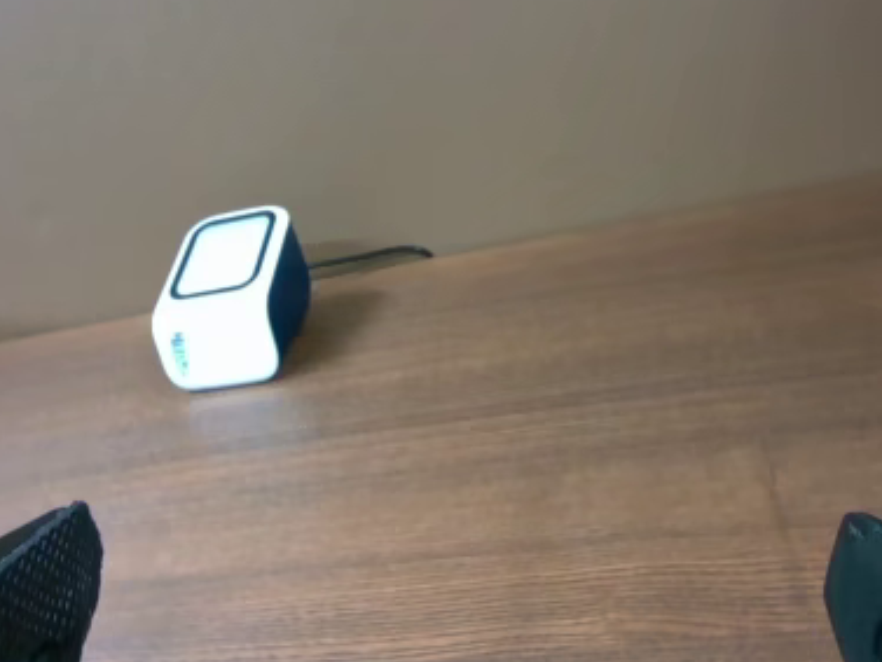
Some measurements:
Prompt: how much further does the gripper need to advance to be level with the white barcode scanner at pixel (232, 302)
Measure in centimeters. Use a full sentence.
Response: The approach-axis offset between the TCP and the white barcode scanner at pixel (232, 302) is 38.2 cm.

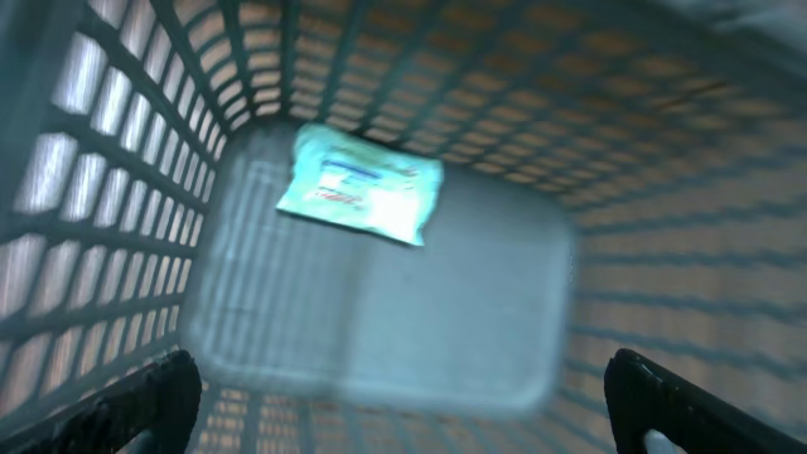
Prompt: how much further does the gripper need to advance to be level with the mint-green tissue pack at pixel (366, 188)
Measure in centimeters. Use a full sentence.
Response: The approach-axis offset between the TCP and the mint-green tissue pack at pixel (366, 188) is 26.1 cm.

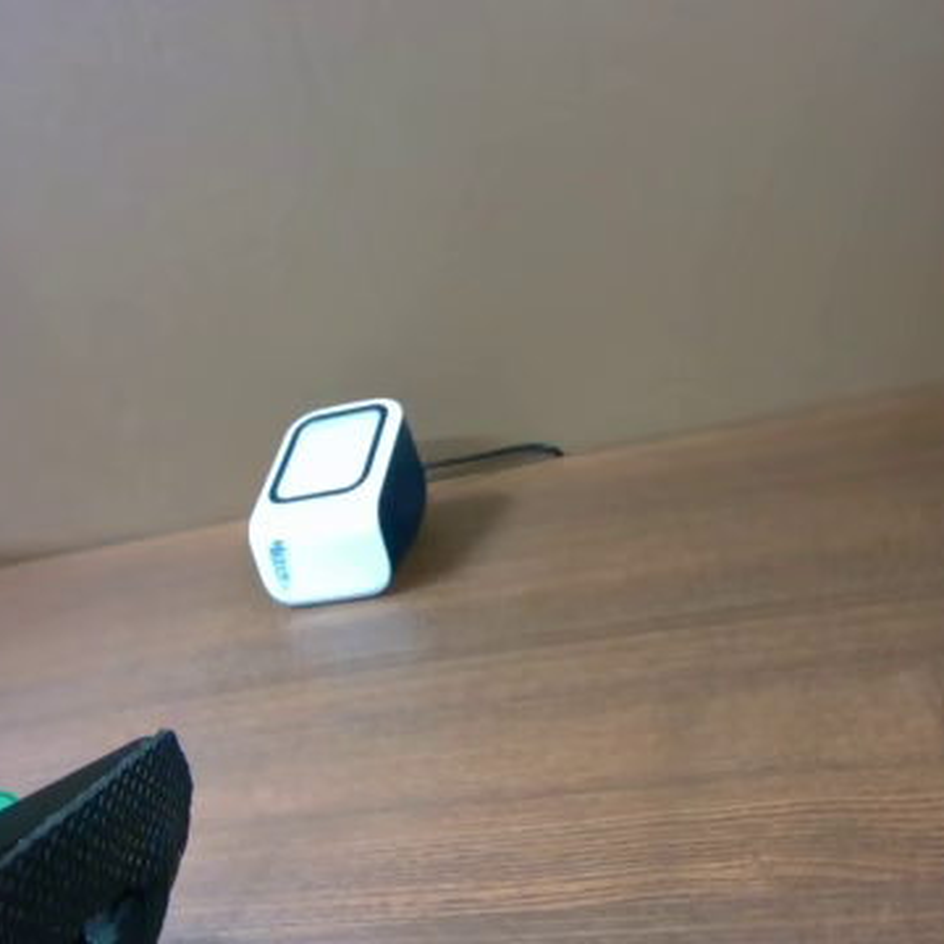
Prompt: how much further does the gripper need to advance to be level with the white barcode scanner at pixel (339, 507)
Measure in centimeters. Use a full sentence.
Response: The approach-axis offset between the TCP and the white barcode scanner at pixel (339, 507) is 38.2 cm.

